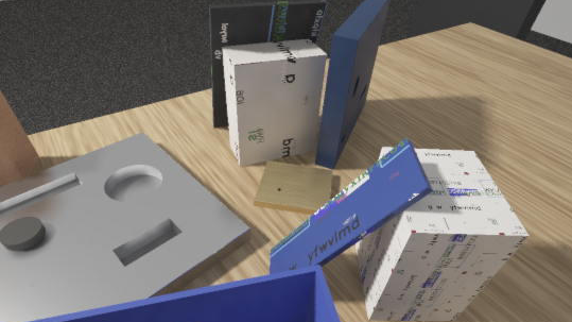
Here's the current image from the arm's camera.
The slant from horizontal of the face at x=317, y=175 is 0°.
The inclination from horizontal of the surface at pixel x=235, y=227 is 0°.
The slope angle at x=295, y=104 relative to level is 90°.
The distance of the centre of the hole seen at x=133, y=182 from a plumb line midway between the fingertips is 23.7 cm.
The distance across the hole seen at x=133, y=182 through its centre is 5.3 cm.
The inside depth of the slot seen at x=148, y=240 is 1.6 cm.
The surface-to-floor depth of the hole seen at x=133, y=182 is 1.4 cm.
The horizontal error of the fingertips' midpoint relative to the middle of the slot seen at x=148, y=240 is 16.0 cm.
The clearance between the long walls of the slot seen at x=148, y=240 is 2.1 cm.
